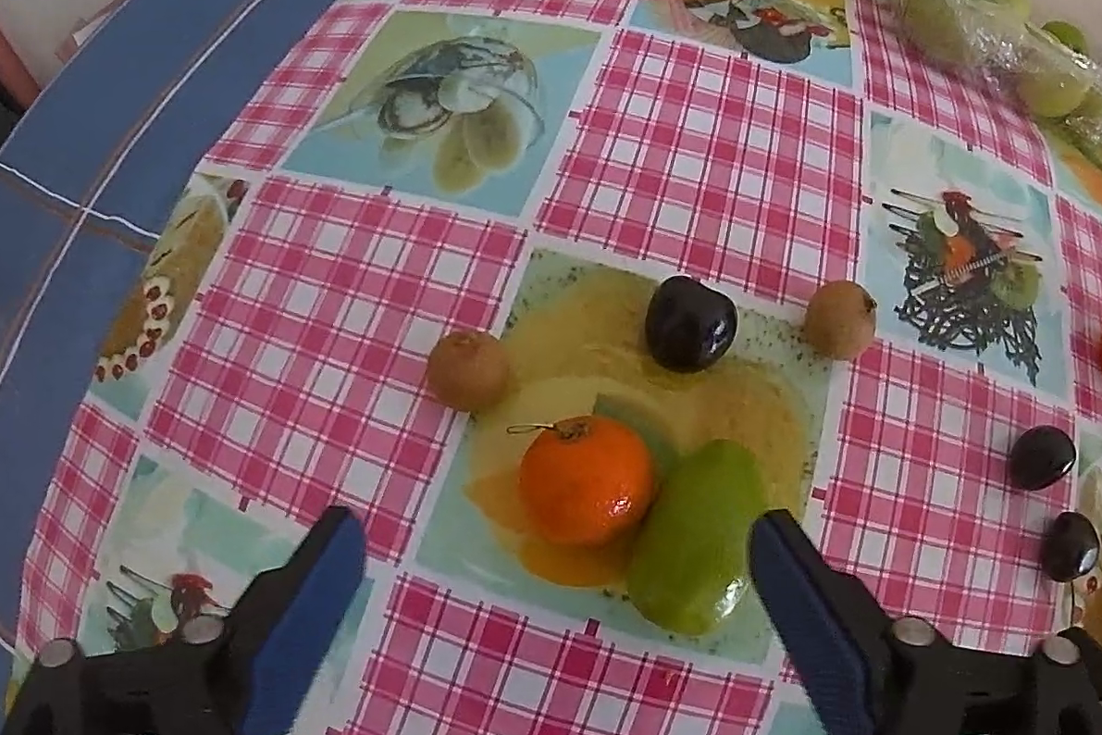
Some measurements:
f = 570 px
Q1. Assess: is the orange tangerine narrow enough for a finger spread of 20 mm? Yes or no?
A1. No.

Q2. Answer down or up: on screen, which way is the orange tangerine from the dark plum?
A2. down

Q3. Considering only the image's vertical axis, to reach the dark plum, which way does the green mango need to move?
A3. up

Q4. Is the width of the dark plum over 64 mm? Yes or no?
A4. No.

